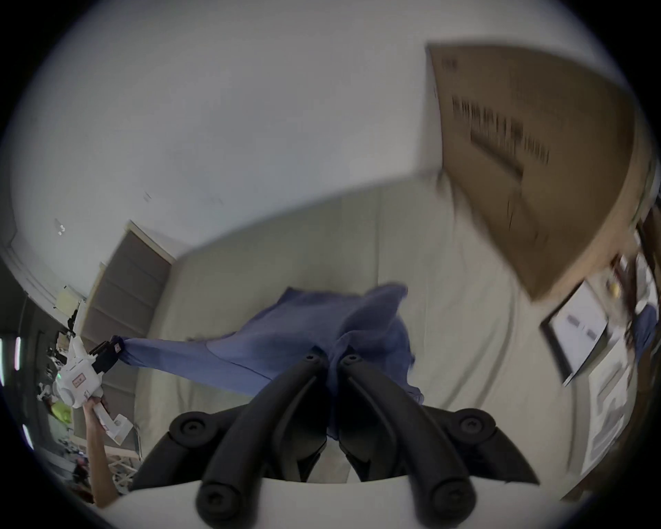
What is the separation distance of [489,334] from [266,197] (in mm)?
834

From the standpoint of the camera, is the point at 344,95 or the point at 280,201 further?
the point at 280,201

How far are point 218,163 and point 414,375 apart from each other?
2.822 ft

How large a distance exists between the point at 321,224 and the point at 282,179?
260mm

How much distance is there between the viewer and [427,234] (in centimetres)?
45.6

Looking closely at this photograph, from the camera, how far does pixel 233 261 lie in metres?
0.66

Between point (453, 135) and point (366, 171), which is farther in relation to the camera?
point (366, 171)

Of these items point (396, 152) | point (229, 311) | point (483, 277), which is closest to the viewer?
point (483, 277)

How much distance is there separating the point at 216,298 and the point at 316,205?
47.3 centimetres

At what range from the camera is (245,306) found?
0.51 m

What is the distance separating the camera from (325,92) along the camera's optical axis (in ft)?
1.44

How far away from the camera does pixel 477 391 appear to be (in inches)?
9.01

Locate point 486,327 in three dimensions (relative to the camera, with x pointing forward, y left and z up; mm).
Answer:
(287, -300, -119)

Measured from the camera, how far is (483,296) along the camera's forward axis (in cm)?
32.1

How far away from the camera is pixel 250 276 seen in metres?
0.58

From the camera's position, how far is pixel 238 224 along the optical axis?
826 millimetres

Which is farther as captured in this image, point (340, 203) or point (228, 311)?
point (340, 203)

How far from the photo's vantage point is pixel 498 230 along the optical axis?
1.239 ft

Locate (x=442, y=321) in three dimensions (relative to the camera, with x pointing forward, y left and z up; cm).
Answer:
(32.8, -21.6, -10.9)

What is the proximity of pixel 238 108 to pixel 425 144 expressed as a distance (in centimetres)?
65.5

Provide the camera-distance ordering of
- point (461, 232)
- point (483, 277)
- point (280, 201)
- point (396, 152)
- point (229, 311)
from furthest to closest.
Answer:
point (280, 201)
point (396, 152)
point (229, 311)
point (461, 232)
point (483, 277)

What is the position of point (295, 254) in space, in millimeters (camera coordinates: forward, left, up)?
(565, 101, 31)

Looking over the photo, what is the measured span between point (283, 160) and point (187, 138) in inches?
15.04
